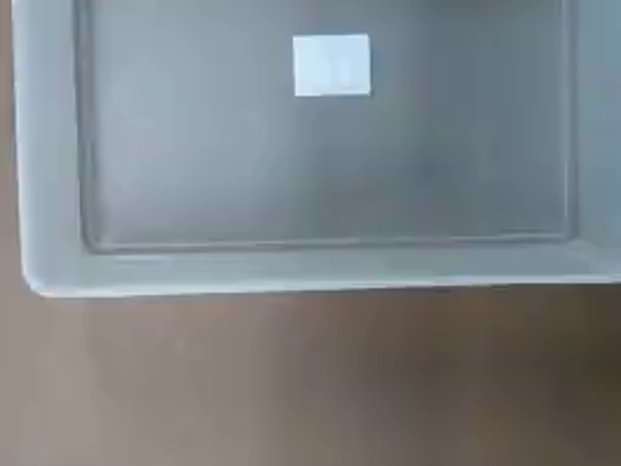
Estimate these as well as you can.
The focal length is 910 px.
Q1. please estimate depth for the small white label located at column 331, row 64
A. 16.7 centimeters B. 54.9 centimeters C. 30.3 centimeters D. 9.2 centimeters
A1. B

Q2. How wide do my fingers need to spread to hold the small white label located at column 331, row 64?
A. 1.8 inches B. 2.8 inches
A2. A

